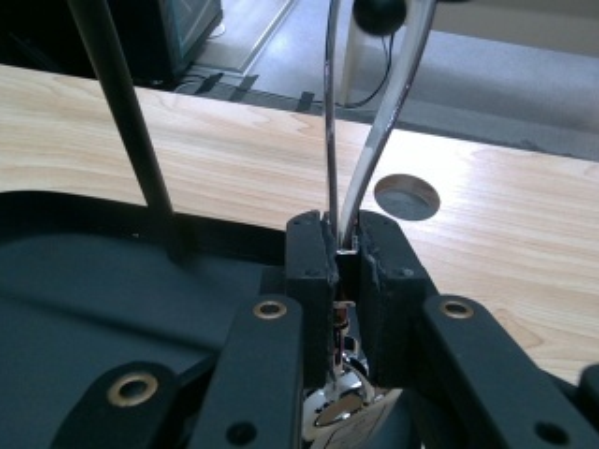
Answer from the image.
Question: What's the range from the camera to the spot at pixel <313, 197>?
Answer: Around 1 foot.

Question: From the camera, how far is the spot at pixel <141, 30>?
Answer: Around 4 feet.

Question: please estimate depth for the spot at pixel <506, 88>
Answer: Around 6 feet.

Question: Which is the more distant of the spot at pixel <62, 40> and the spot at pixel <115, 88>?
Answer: The spot at pixel <62, 40>.

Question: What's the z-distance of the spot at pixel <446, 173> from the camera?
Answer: Around 1 foot.

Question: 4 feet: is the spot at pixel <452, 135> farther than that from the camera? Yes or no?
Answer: Yes.

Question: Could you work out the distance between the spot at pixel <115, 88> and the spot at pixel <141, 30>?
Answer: Around 4 feet.

